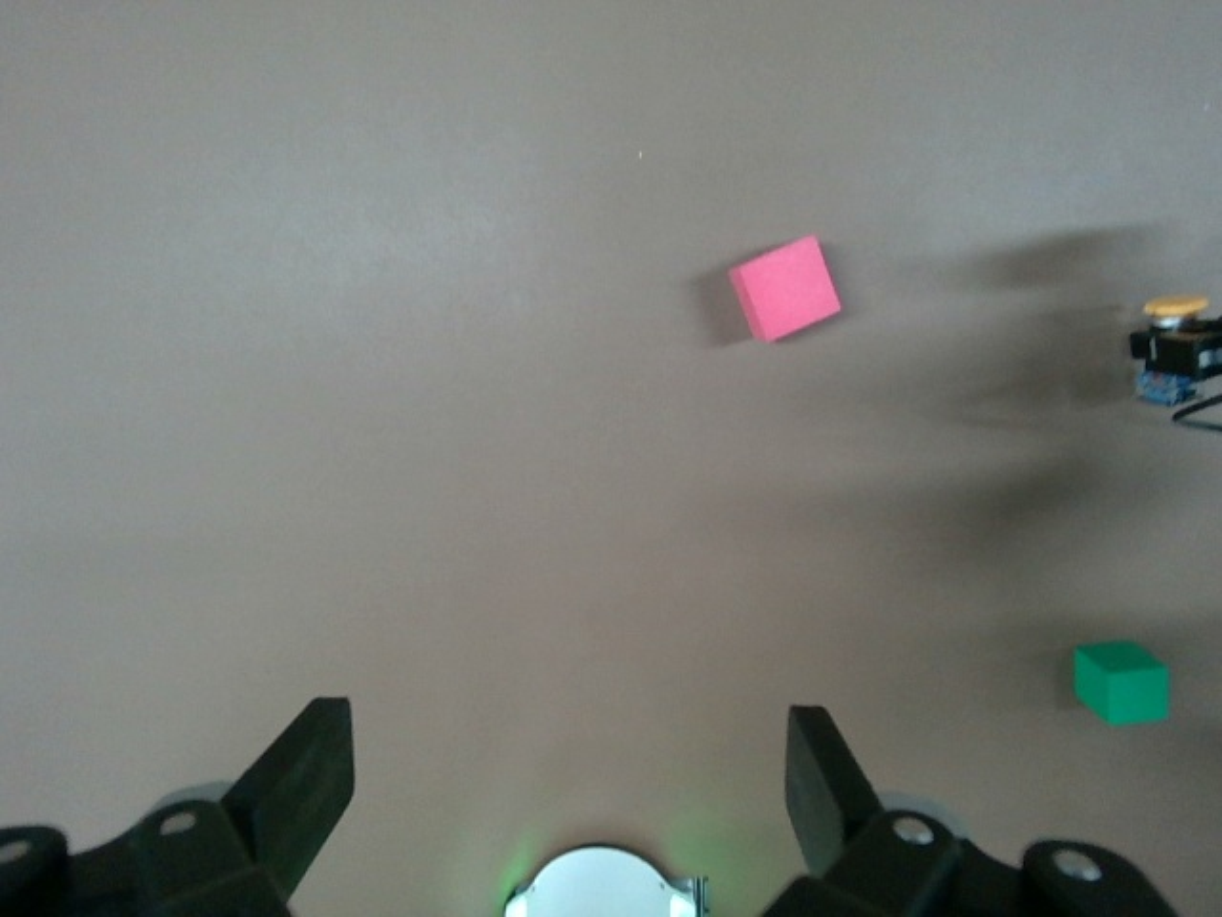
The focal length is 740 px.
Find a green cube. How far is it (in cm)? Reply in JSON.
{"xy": [1121, 682], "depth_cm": 61.9}
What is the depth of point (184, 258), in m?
0.607
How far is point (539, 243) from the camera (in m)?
0.598
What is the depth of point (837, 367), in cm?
61.4
